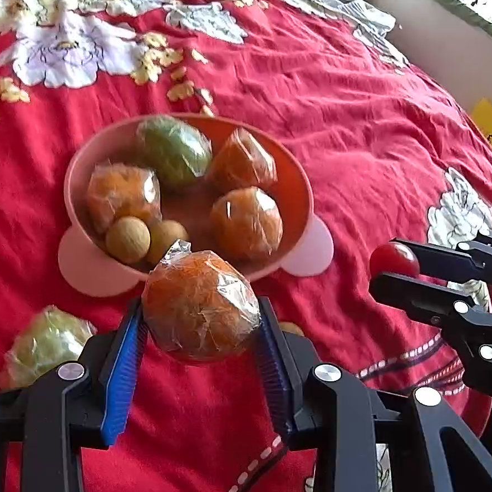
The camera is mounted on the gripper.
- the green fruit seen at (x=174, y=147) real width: 0.037 m
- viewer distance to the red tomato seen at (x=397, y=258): 0.154 m
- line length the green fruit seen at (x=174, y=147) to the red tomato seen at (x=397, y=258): 0.139 m
